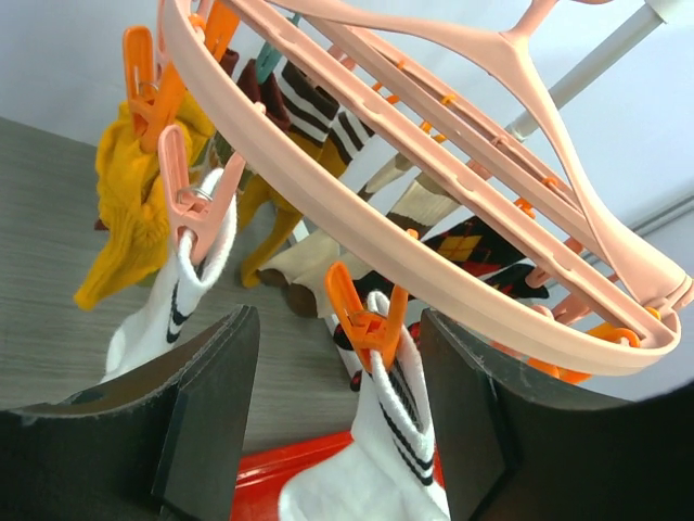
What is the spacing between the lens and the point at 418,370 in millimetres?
204

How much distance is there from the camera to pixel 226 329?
0.117 metres

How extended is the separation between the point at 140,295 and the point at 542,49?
595mm

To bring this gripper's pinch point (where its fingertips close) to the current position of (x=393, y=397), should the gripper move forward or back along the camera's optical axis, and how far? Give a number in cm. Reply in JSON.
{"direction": "forward", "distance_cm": 5.7}

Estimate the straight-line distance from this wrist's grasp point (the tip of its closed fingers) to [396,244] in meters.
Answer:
0.034

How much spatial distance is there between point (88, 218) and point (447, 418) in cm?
54.5

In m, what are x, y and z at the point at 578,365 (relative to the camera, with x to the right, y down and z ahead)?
(0.091, 0.040, 0.167)

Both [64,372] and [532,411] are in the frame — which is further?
[64,372]

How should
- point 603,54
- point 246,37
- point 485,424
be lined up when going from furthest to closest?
point 246,37
point 603,54
point 485,424

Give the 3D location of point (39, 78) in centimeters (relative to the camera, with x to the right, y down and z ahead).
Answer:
(-36.2, -21.6, 49.4)

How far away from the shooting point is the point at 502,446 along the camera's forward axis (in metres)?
0.073

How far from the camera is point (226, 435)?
108 mm

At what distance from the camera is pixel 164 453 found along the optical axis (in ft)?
0.234

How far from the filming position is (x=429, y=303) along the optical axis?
5.68 inches

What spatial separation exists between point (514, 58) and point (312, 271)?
406mm

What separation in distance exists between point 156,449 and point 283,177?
0.089 meters

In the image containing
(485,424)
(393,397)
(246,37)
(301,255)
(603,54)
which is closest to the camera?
(485,424)

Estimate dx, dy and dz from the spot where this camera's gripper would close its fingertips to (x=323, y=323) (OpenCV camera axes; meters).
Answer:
(-0.033, 0.073, 0.491)

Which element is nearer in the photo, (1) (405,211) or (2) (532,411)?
(2) (532,411)

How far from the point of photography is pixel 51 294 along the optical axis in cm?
45.4

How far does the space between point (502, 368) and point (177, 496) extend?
6.8 centimetres

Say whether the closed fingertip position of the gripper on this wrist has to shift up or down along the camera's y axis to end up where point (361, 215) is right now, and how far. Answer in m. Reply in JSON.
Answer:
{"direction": "up", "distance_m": 0.033}

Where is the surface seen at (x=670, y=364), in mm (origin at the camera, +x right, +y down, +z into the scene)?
(626, 196, 817)

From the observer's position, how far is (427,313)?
13.7 centimetres

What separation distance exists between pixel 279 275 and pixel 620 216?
74.7 centimetres

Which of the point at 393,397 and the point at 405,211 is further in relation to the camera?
the point at 405,211

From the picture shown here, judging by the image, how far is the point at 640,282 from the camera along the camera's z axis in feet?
0.788
